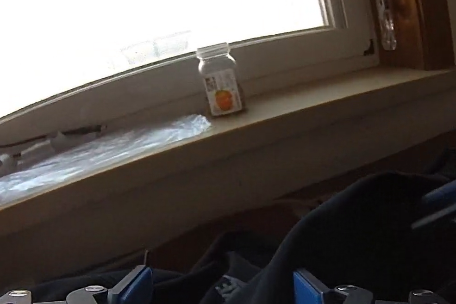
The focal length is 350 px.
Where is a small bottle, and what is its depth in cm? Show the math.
Location: (216, 61)
Opposite edges: (203, 83), (235, 75)
Size in the image = √((235 − 203)² + (83 − 75)²) = 33 px
True size ≈ 3.7 cm
Depth = focal length × true size / size in the image = 350 × 3.7 / 33 = 39.2 cm
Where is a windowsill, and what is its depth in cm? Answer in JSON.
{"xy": [272, 117], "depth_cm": 35.1}
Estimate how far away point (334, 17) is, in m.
0.490
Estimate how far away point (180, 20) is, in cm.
43.8
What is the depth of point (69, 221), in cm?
33.5
